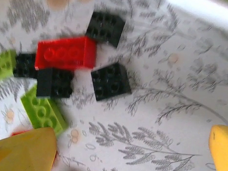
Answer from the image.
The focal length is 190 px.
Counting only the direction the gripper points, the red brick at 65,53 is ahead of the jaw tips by 12.0cm.
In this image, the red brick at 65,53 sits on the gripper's left.
